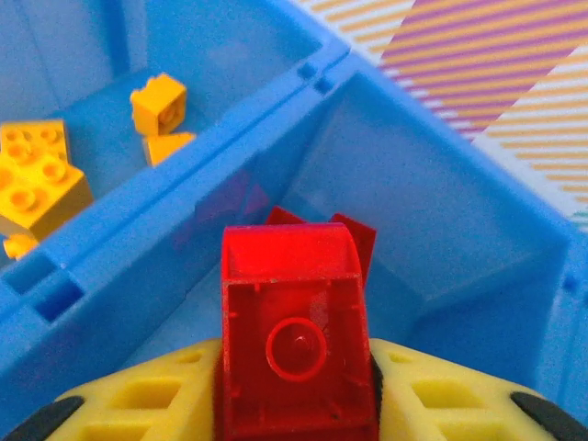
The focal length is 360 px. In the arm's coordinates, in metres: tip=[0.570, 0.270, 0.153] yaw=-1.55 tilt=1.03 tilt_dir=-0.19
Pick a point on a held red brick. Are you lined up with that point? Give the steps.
Held red brick: pixel (294, 304)
Spot straight below the gripper: (295, 357)
Error right in the image ≈ -0.006 m
Error up in the image ≈ 0.009 m
Image right, in the arm's axes = (cos(yaw), sin(yaw)) = (cos(-1.55), sin(-1.55)) = (0.021, -1.000)
Image up, in the arm's axes = (-sin(yaw), cos(yaw)) = (1.000, 0.021)
Move = error right · image right + error up · image up = -0.006 · (0.021, -1.000) + 0.009 · (1.000, 0.021) = (0.009, 0.006) m
Target = tip + move = (0.570, 0.270) + (0.009, 0.006) = (0.579, 0.276) m
Length of the move = √(0.009² + 0.006²) = 0.011 m
Lined up (within 0.02 m)? 0.011 < 0.02, so yes
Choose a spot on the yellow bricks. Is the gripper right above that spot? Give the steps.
Yellow bricks: pixel (37, 188)
Spot straight below the gripper: (295, 357)
Error right in the image ≈ -0.093 m
Error up in the image ≈ 0.069 m
Image right, in the arm's axes = (cos(yaw), sin(yaw)) = (cos(-1.55), sin(-1.55)) = (0.021, -1.000)
Image up, in the arm's axes = (-sin(yaw), cos(yaw)) = (1.000, 0.021)
Move = error right · image right + error up · image up = -0.093 · (0.021, -1.000) + 0.069 · (1.000, 0.021) = (0.067, 0.094) m
Target = tip + move = (0.570, 0.270) + (0.067, 0.094) = (0.637, 0.364) m
Length of the move = √(0.067² + 0.094²) = 0.115 m
Lined up (within 0.02 m)? 0.115 ≥ 0.02, so no
